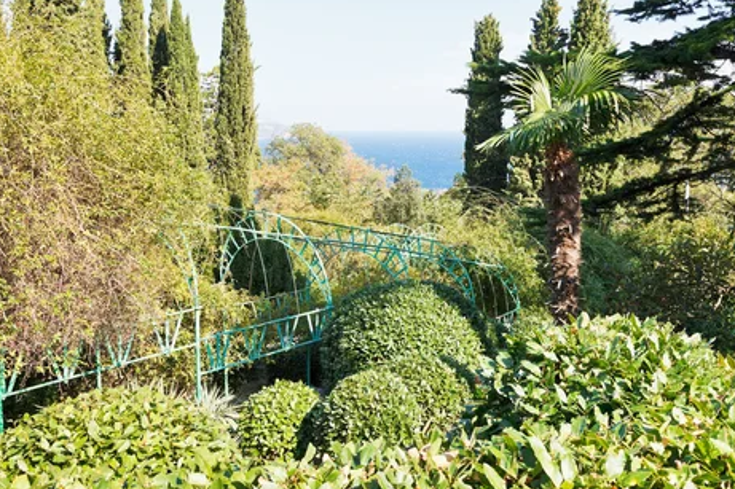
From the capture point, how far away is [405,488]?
62.1 inches

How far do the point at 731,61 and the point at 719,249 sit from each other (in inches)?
126

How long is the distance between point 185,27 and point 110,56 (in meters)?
1.86

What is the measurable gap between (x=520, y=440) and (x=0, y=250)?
383cm

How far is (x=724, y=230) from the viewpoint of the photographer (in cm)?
924

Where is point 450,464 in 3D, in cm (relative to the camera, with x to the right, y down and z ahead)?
(23, 62, 165)

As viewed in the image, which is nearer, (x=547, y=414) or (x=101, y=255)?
(x=547, y=414)

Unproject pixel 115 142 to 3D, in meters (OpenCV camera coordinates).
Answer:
(-2.01, -0.81, 4.82)

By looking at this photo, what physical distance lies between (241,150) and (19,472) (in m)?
10.3

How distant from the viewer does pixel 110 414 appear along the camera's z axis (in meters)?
3.10

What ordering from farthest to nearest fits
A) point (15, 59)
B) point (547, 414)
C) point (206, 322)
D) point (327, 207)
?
1. point (327, 207)
2. point (206, 322)
3. point (15, 59)
4. point (547, 414)

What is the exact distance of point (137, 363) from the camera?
679cm

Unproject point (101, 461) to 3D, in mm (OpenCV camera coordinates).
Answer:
(-1265, 1031, 2803)

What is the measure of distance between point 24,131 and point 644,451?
14.0 feet

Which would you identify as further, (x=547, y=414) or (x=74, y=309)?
(x=74, y=309)

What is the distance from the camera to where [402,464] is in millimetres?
1799

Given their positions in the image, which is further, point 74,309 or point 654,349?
point 74,309

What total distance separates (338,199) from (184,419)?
1844cm

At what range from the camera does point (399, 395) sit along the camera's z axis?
4.72 m

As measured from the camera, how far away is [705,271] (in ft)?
28.3

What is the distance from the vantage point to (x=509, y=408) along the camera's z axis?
2.73 meters

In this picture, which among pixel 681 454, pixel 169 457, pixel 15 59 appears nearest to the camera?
pixel 681 454

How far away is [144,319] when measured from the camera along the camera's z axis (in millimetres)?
5414
